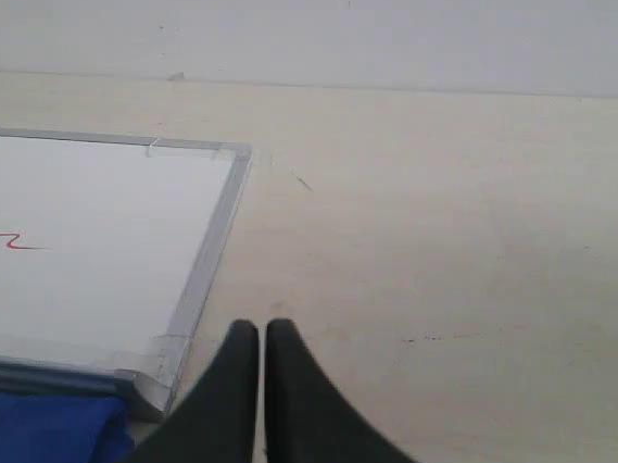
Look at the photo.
Looking down from my wrist, is the whiteboard at [73, 246] off to my left?
Options: No | Yes
Yes
how far ahead along the gripper direction is the whiteboard at [73, 246]
Options: 130.1 centimetres | 60.4 centimetres | 28.0 centimetres
28.0 centimetres
